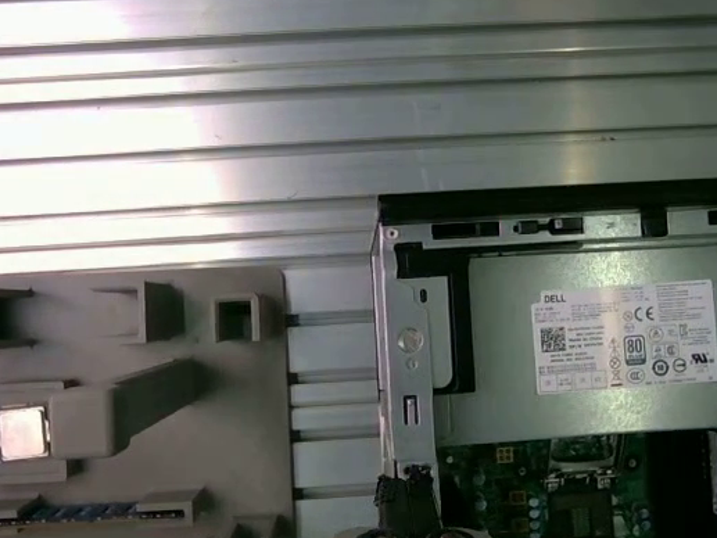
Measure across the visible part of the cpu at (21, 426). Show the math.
Real span ≈ 3.3 cm
Edges: (20, 408), (25, 460)
Apparent span = √((25 − 20)² + (460 − 408)²) = 52 px
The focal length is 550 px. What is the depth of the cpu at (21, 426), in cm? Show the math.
Depth = focal length × real span / apparent span = 550 × 3.3 / 52 = 34.9 cm
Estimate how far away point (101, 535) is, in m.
0.366
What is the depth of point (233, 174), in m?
0.384
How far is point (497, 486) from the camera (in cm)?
36.1
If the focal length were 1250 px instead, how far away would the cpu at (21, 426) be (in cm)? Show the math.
Depth = focal length × real span / apparent span = 1250 × 3.3 / 52 = 79.3 cm
